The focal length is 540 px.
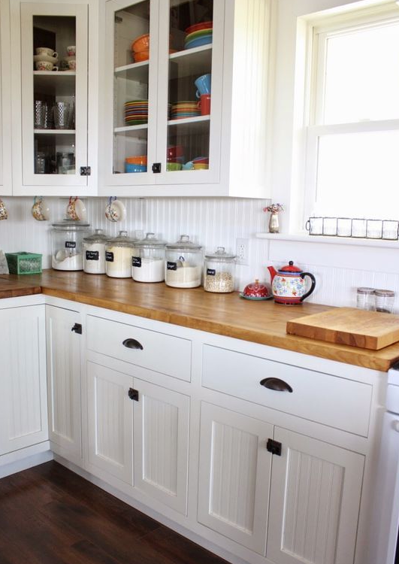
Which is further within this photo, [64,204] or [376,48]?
[64,204]

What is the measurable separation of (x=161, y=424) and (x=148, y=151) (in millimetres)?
1212

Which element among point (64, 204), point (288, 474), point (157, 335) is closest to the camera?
point (288, 474)

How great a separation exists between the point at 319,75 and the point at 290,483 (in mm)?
1646

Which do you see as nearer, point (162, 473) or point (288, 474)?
point (288, 474)

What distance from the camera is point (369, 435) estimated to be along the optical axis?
4.77ft

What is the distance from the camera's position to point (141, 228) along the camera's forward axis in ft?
9.74

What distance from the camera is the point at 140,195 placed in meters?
2.55

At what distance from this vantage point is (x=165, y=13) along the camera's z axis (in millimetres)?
2309

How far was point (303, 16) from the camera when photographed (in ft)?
7.23

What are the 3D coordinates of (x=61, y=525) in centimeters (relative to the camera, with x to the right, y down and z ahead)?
(-55, 96, 214)

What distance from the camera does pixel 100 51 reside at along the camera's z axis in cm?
268

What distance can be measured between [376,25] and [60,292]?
67.5 inches

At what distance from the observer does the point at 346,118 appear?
2.24m

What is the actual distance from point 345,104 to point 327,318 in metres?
1.01

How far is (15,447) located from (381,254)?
1826 mm

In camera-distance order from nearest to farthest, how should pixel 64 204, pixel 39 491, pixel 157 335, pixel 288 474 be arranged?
1. pixel 288 474
2. pixel 157 335
3. pixel 39 491
4. pixel 64 204

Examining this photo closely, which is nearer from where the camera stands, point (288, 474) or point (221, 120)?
point (288, 474)

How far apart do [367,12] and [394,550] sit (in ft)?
6.17

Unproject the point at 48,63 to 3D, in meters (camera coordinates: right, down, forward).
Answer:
(-0.77, -1.11, 2.72)

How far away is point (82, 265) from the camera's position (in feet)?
10.1

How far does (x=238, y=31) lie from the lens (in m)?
2.08

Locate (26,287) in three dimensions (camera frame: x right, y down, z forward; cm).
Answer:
(-79, 3, 246)
